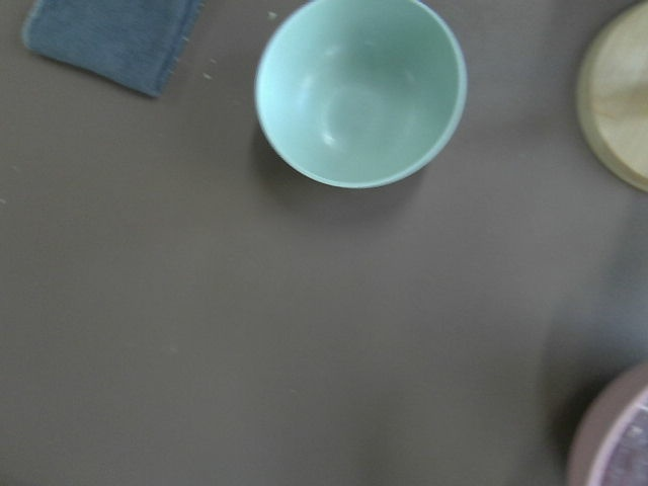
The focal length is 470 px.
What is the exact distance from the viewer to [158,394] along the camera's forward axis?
0.364 m

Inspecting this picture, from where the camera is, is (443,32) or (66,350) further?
(66,350)

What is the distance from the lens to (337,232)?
0.358 m

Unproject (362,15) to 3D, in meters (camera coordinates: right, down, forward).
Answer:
(0.027, -0.163, 0.337)

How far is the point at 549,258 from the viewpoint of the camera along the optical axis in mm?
343

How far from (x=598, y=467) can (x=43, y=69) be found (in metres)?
0.490

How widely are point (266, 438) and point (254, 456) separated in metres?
0.016

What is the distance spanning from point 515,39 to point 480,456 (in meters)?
0.311

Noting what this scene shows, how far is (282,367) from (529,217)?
216 millimetres

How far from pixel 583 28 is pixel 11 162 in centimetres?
46.4

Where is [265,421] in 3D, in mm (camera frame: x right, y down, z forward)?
(-45, 137, 356)

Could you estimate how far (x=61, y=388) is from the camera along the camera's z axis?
0.371 m

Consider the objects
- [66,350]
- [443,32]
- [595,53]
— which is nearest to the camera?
[443,32]

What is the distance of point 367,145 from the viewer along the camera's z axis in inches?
14.00

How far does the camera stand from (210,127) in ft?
1.218

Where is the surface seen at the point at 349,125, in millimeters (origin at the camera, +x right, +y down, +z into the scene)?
(19, -89, 358)

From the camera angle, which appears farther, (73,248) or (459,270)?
(73,248)

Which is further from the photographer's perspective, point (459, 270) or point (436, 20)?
point (459, 270)

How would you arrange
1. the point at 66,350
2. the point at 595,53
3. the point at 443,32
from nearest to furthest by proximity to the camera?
the point at 443,32 < the point at 595,53 < the point at 66,350

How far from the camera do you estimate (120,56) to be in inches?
14.94

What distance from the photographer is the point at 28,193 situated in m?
0.382

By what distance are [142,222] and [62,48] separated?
0.161 metres

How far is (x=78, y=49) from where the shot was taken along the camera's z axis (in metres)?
0.383
